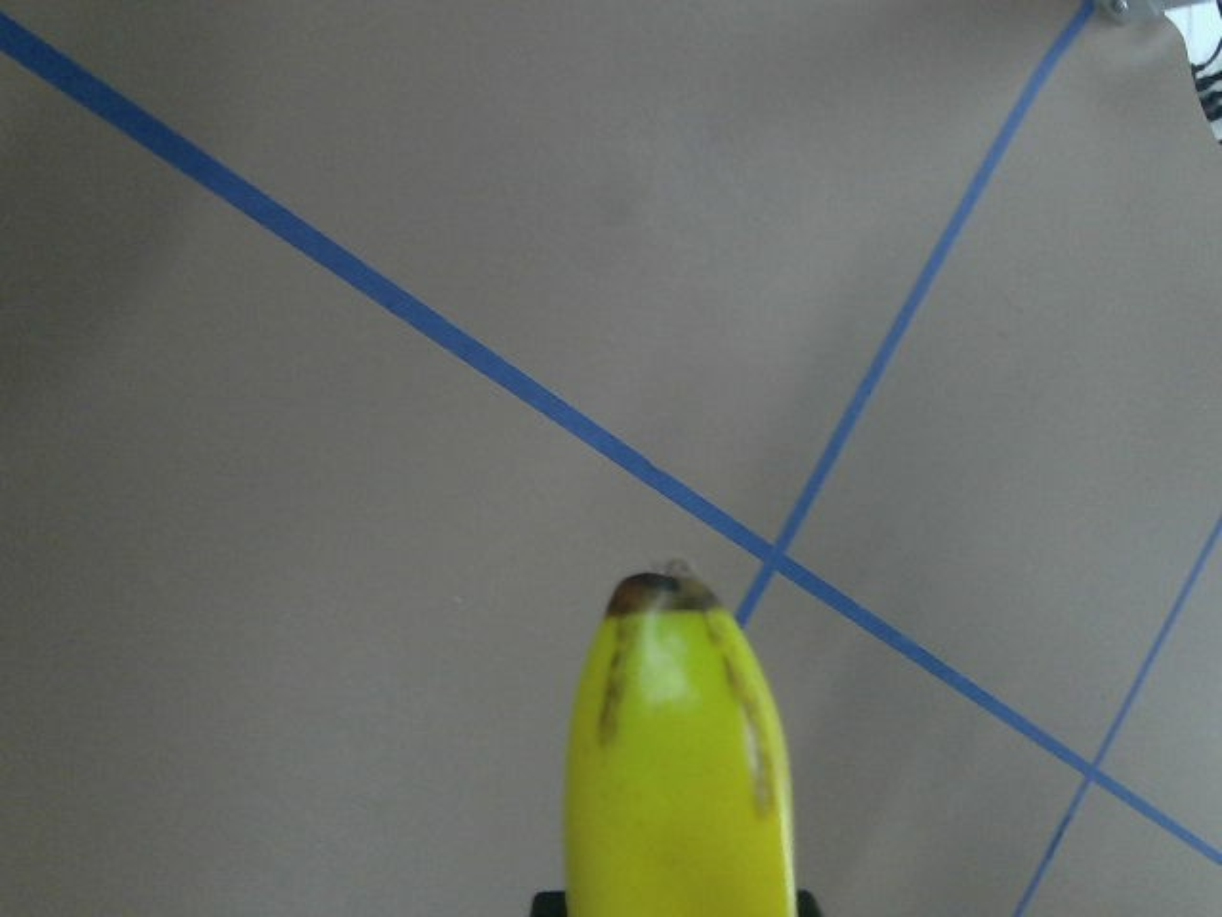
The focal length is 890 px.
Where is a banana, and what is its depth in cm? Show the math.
Position in the image: (676, 793)
Edges: (569, 742), (783, 742)
Size in pixels = 783 - 569 = 214 px
Physical size ≈ 3.7 cm
Depth = focal length * physical size / size in pixels = 890 * 3.7 / 214 = 15.4 cm
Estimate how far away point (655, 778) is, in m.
0.141
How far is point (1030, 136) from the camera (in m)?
0.500
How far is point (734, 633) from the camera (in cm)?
16.2
